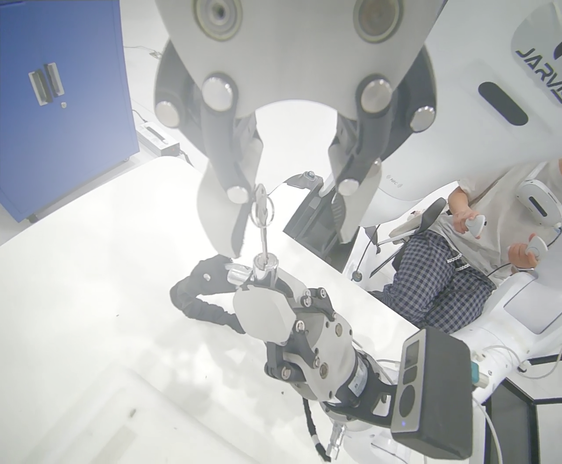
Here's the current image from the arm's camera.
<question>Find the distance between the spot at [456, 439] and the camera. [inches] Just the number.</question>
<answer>3.9</answer>
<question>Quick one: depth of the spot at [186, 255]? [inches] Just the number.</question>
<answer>16.4</answer>
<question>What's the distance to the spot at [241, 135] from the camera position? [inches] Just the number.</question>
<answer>3.0</answer>
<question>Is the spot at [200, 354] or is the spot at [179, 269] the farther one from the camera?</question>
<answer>spot at [179, 269]</answer>
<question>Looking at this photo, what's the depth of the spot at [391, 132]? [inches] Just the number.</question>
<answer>3.0</answer>
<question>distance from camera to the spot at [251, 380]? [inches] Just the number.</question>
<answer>13.7</answer>
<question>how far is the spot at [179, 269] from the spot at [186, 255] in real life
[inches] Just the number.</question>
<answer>1.3</answer>
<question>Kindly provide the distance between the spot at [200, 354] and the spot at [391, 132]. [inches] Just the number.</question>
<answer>15.6</answer>
